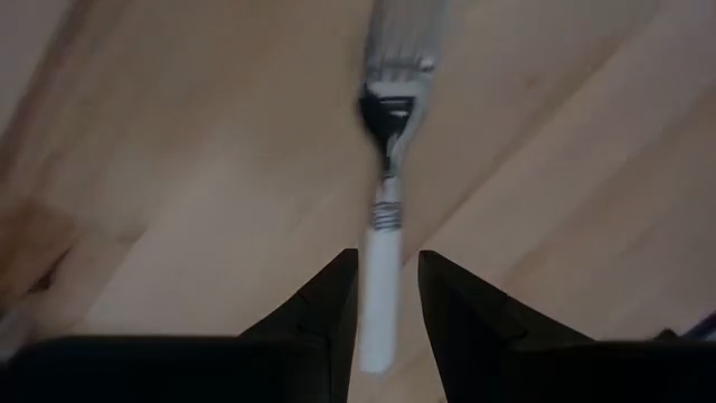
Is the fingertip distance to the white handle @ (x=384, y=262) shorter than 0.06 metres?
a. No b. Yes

b

